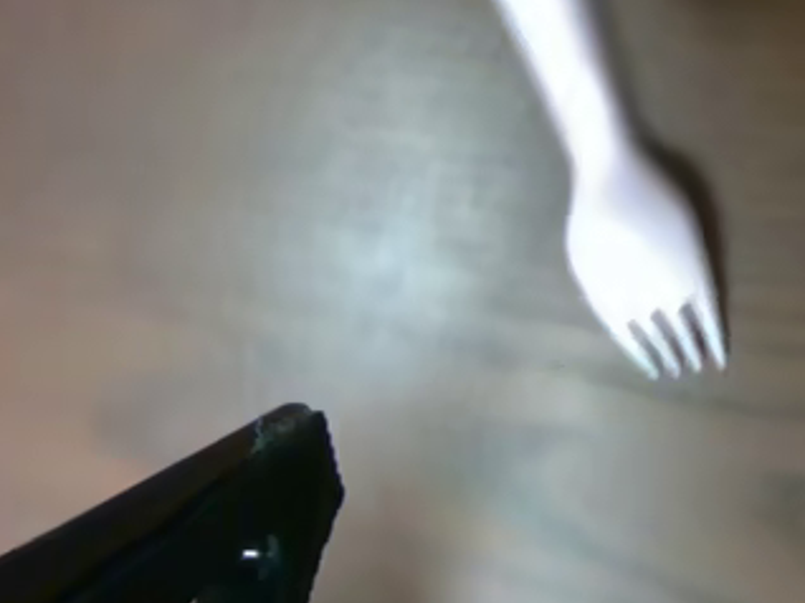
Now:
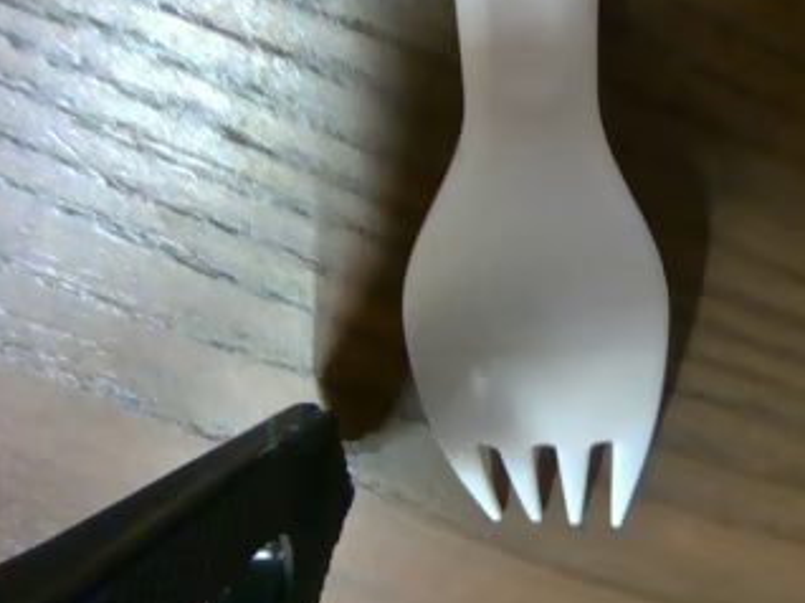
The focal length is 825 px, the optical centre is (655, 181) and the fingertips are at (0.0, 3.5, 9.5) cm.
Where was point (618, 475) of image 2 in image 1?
[708, 328]
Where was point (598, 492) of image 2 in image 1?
[702, 345]
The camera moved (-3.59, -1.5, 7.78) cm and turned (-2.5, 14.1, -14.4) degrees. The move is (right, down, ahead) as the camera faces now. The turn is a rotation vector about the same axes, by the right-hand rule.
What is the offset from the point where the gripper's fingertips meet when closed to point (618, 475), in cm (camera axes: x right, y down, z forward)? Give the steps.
Same point in image 1: (708, 328)
Lens distortion: small
With the camera's turn undone = (708, 328) rotated by (2.5, -14.1, 14.4) degrees = (471, 277)
Disparity in y = 277 − 475 = -198 px
Pixels from centre = 277 − 181 = 96 px
Depth = (focal length × move down − pixels from centre × move ahead) ÷ disparity = (825 × (-1.5) − 96 × 7.78) ÷ (-198) = (-1237.5 − 746.88) ÷ (-198) = -1984.38 ÷ (-198) = 10.0 cm
Right of the camera = (x − centre x) × depth ÷ focal length = (618 − 655) × 10.0 ÷ 825 = -0.4 cm
Down from the camera = (y − centre y) × depth ÷ focal length = (475 − 181) × 10.0 ÷ 825 = 3.6 cm
Offset = (right, down, depth) − fingertips = (-0.4, 3.6, 10.0) − (0.0, 3.5, 9.5) = (-0.4, 0.1, 0.5) cm
Between the fingers? maybe
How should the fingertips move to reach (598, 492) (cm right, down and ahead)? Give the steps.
Same point in image 1: (702, 345)
Lens distortion: small
With the camera's turn undone = (702, 345) rotated by (2.5, -14.1, 14.4) degrees = (461, 292)
Disparity in y = 292 − 492 = -200 px
Pixels from centre = 292 − 181 = 111 px
Depth = (focal length × move down − pixels from centre × move ahead) ÷ disparity = (825 × (-1.5) − 111 × 7.78) ÷ (-200) = (-1237.5 − 863.58) ÷ (-200) = -2101.08 ÷ (-200) = 10.5 cm
Right of the camera = (x − centre x) × depth ÷ focal length = (598 − 655) × 10.5 ÷ 825 = -0.7 cm
Down from the camera = (y − centre y) × depth ÷ focal length = (492 − 181) × 10.5 ÷ 825 = 4.0 cm
Offset = (right, down, depth) − fingertips = (-0.7, 4.0, 10.5) − (0.0, 3.5, 9.5) = (-0.7, 0.5, 1.0) cm
Between the fingers? maybe
